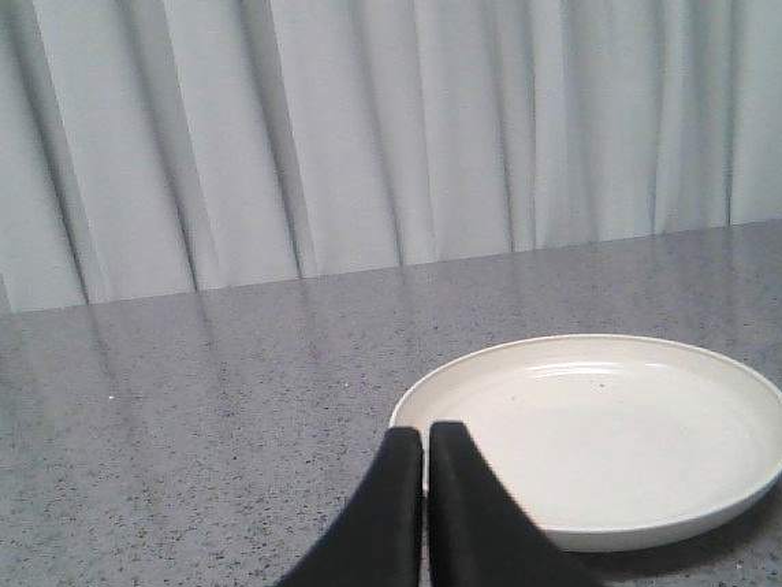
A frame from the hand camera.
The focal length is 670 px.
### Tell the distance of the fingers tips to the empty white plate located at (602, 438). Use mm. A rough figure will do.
260 mm

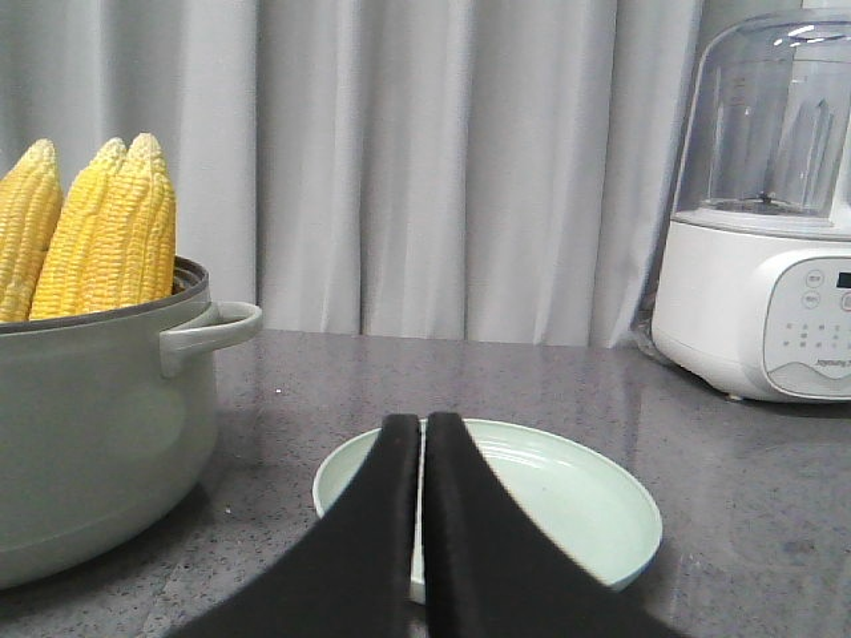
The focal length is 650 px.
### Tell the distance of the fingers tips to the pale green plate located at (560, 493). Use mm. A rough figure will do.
327 mm

